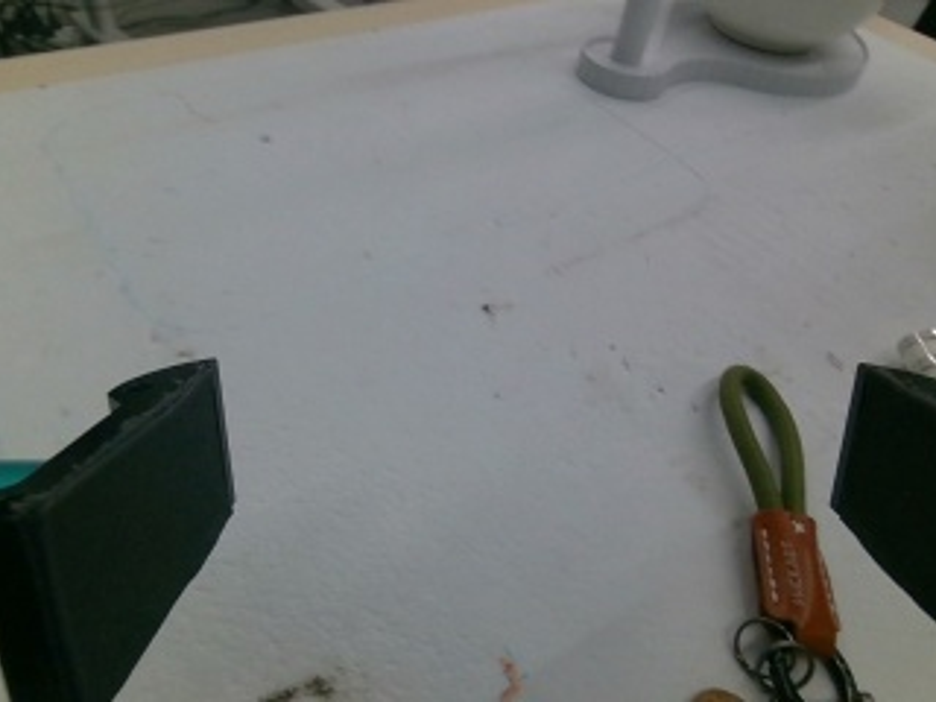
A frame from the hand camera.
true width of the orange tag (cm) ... 2
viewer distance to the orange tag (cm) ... 18
